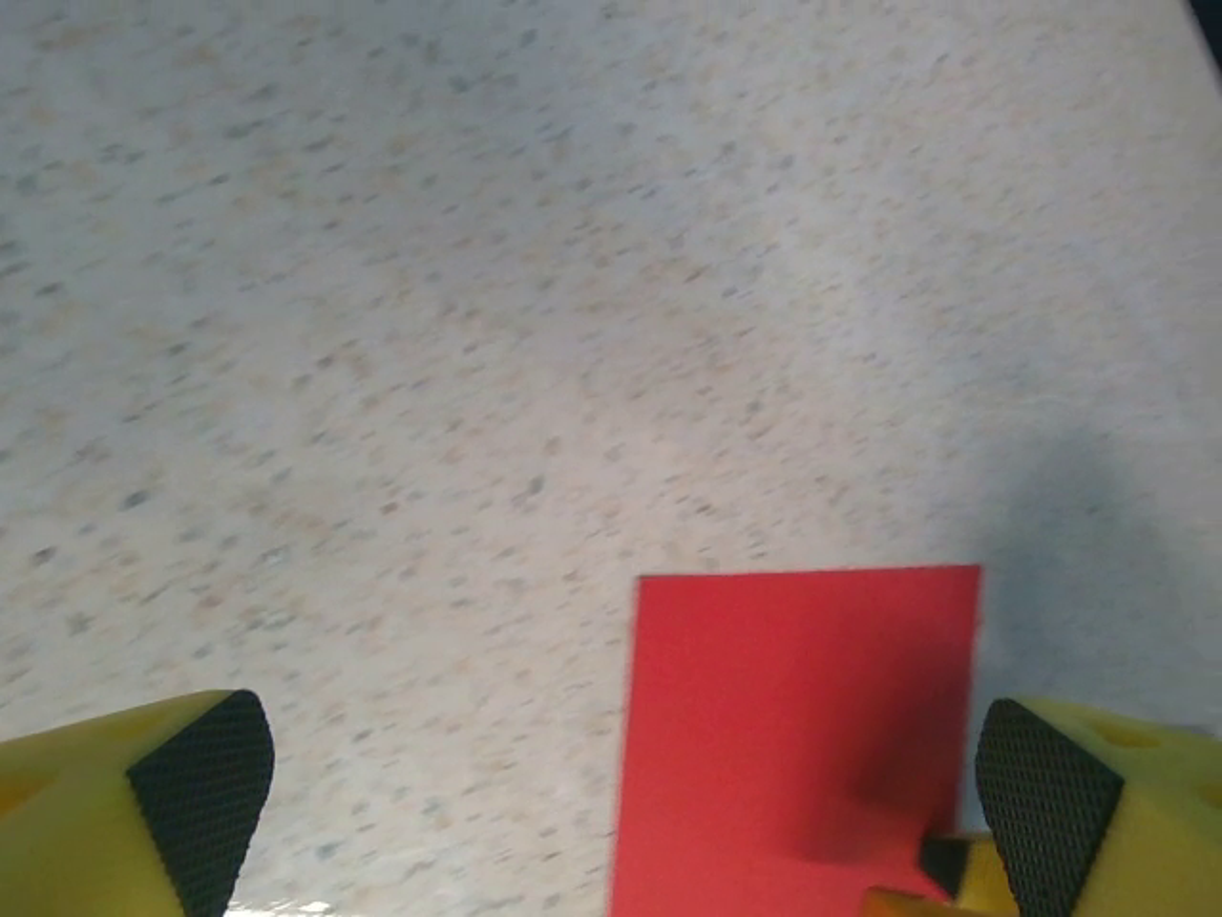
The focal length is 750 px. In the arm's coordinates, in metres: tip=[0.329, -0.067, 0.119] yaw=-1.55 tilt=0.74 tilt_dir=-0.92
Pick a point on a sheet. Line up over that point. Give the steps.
Sheet: at (793, 728)
Spot straight below the gripper: (361, 573)
Gap right in the image: about 0.155 m
Gap up in the image: about -0.077 m
Image right, in the arm's axes = (cos(yaw), sin(yaw)) = (cos(-1.55), sin(-1.55)) = (0.021, -1.000)
Image up, in the arm's axes = (-sin(yaw), cos(yaw)) = (1.000, 0.021)
Move = gap right * image right + gap up * image up = 0.155 * (0.021, -1.000) + (-0.077) * (1.000, 0.021) = (-0.074, -0.157) m
Target = tip + move = (0.329, -0.067) + (-0.074, -0.157) = (0.255, -0.224) m
Length of the move = sqrt((-0.074)^2 + (-0.157)^2) = 0.174 m
Already lined up (within 0.02 m)? 0.174 >= 0.02, so no
